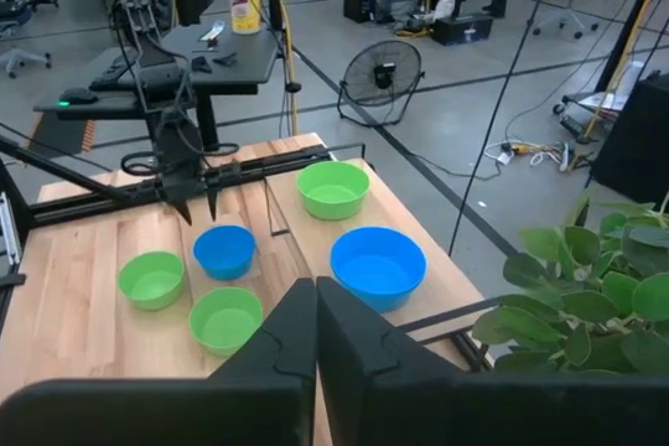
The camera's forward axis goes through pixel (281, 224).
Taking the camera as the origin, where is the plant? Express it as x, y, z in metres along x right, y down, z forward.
(0.178, 0.055, 0.228)
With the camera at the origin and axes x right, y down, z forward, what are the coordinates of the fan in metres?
(0.753, -1.074, 2.829)
